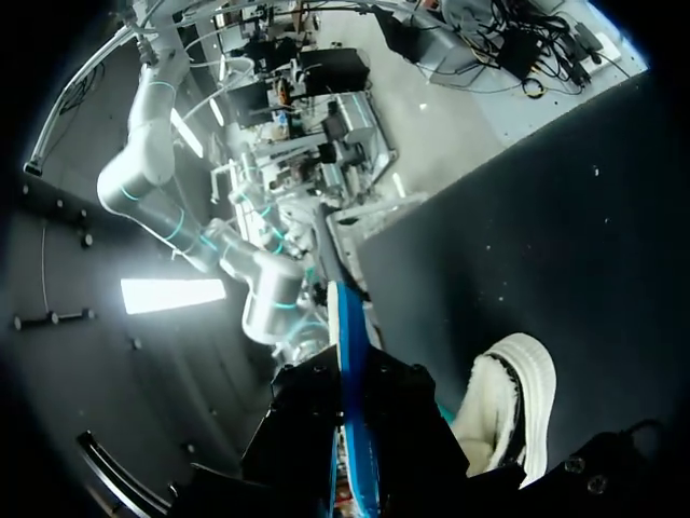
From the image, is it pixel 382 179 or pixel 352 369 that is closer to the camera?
pixel 352 369

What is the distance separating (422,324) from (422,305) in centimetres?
4.3

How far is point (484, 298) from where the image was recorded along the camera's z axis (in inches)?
8.15

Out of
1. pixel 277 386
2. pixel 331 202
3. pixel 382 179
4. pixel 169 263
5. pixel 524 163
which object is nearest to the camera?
pixel 277 386

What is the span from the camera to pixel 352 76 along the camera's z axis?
4.908ft

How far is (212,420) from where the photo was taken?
90.26 inches

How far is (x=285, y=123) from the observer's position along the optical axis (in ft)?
6.45

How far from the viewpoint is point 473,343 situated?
0.24m

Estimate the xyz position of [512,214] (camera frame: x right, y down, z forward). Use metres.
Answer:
(0.128, -0.040, 0.144)

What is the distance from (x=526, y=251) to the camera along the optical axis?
0.460 ft

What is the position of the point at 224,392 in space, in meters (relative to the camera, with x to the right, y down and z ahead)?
(-2.099, 2.104, 2.930)

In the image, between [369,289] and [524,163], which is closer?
[524,163]

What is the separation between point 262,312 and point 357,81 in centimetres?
211.5

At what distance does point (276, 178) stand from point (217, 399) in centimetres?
388.6

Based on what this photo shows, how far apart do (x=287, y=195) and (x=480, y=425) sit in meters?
4.26

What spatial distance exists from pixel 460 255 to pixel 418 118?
4.580 feet

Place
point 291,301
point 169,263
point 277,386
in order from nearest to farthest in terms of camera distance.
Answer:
point 277,386 < point 291,301 < point 169,263

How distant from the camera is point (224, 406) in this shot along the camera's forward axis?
9.046 feet

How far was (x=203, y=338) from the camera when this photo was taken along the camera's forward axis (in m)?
2.90

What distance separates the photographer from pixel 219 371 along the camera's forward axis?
303.2 centimetres

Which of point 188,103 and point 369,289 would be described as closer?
point 369,289

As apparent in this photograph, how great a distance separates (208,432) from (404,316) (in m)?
3.43

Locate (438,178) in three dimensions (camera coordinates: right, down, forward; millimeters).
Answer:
(542, -541, 1280)
